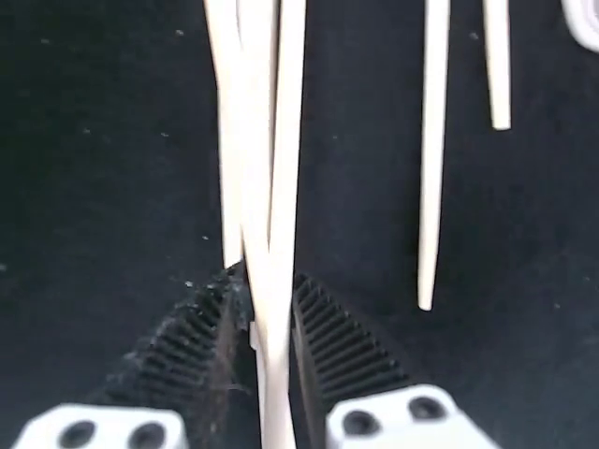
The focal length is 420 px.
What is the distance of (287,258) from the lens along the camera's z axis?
12.0cm

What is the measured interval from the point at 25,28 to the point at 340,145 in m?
0.089

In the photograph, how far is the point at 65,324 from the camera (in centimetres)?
12.9

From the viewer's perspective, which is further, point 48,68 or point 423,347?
point 423,347

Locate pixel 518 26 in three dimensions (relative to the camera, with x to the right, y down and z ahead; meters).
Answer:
(0.069, -0.059, 0.130)

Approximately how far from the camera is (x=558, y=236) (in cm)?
15.4

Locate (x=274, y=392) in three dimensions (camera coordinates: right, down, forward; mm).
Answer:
(-6, 54, 133)

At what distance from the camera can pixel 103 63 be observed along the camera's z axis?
112 millimetres

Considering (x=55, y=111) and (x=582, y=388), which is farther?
(x=582, y=388)

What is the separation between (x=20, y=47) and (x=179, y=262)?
7.0cm

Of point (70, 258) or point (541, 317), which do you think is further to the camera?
point (541, 317)

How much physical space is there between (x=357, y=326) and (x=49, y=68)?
102 mm

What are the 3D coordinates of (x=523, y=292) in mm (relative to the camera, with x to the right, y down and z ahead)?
(84, 27, 157)

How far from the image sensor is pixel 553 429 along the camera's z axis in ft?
0.589

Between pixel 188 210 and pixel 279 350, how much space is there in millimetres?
50

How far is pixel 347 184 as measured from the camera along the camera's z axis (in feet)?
0.438

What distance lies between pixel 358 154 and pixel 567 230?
8.5 centimetres

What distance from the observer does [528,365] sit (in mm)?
167

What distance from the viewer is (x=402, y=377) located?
8.8 centimetres

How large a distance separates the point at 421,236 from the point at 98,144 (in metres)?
0.103

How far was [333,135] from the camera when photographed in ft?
0.422
